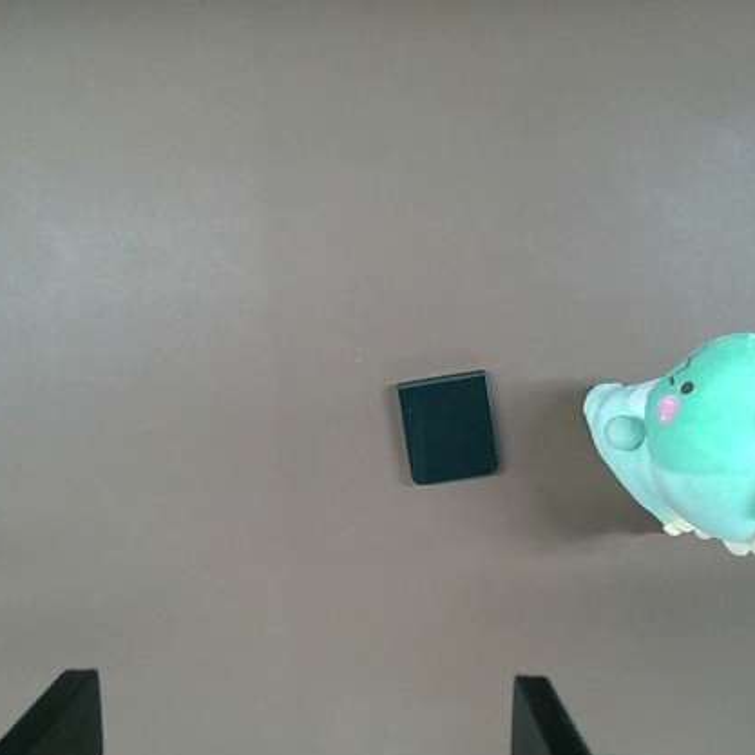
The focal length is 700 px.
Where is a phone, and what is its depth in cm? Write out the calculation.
Pixel: (448, 428)
Edges: (441, 377), (457, 481)
Span in the image = √((457 - 441)² + (481 - 377)²) = 105 px
Physical span ≈ 8.6 cm
Depth = focal length · physical span / span in the image = 700 · 8.6 / 105 = 57.3 cm
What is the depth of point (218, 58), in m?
0.547
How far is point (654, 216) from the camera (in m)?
0.548
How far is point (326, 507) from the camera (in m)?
0.592
